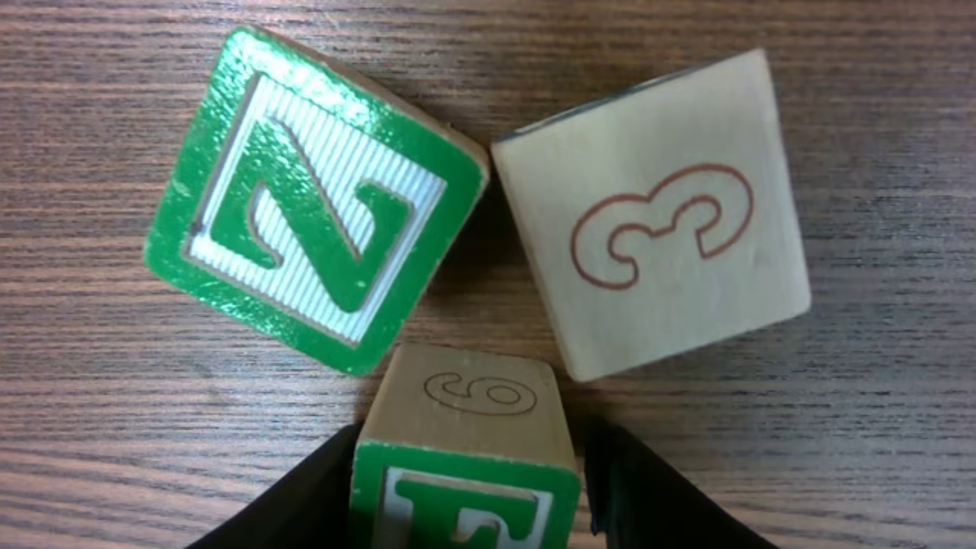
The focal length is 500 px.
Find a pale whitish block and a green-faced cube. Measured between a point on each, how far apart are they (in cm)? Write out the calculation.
Pale whitish block: at (645, 177), depth ≈ 5.2 cm
Green-faced cube: at (324, 191), depth ≈ 5.3 cm
Difference in the image plane ≈ 3.4 cm
Depth difference = 5.3 - 5.2 = 0.1 cm
Straight-line distance = sqrt(difference in the image plane^2 + depth difference^2) = sqrt(3.4^2 + 0.1^2) = 3.4 cm
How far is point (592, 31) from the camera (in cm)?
7.5
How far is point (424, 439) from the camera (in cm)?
6.5
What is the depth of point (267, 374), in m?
0.09
